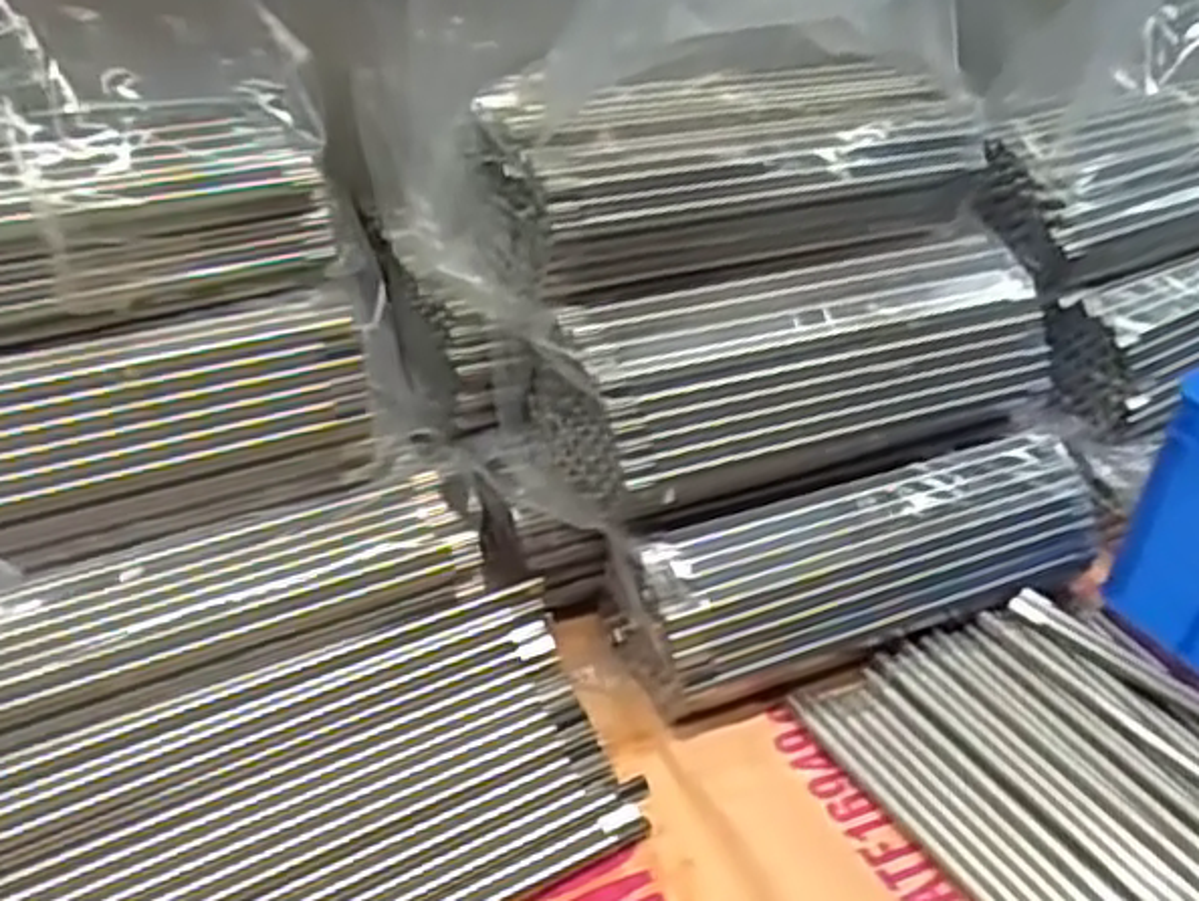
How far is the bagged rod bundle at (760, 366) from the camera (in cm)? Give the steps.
Endpoints: (542, 425), (1041, 313)
True size ≈ 23.5 cm
Size in pixels = √((1041 - 542)² + (425 - 313)²) = 511 px
Focal length ≈ 1160 px
Distance from the camera = focal length × true size / size in pixels = 1160 × 23.5 / 511 = 53.3 cm
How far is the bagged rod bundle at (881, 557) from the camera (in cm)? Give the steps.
Endpoints: (624, 635), (1093, 510)
True size ≈ 22.3 cm
Size in pixels = √((1093 - 624)² + (635 - 510)²) = 485 px
Distance from the camera = focal length × true size / size in pixels = 1160 × 22.3 / 485 = 53.3 cm
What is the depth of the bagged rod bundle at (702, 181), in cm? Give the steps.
Endpoints: (543, 194), (981, 165)
True size ≈ 20.4 cm
Size in pixels = √((981 - 543)² + (194 - 165)²) = 439 px
Distance from the camera = focal length × true size / size in pixels = 1160 × 20.4 / 439 = 53.9 cm
